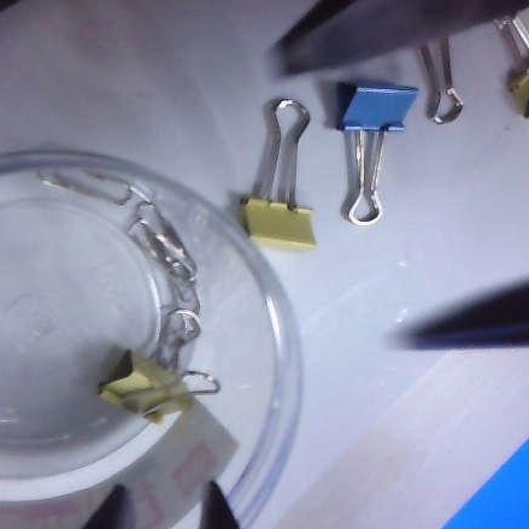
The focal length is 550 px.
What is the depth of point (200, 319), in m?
0.184
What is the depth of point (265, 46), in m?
0.173
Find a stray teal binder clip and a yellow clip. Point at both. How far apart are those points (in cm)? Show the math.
Stray teal binder clip: at (375, 110), depth ~ 18.6 cm
Yellow clip: at (274, 224), depth ~ 17.9 cm
Offset in the image plane ~ 5.3 cm
Depth offset = 18.6 - 17.9 = 0.7 cm
Total distance = sqrt(offset in the image plane**2 + depth offset**2) = sqrt(5.3**2 + 0.7**2) = 5.3 cm
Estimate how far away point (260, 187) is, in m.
0.183
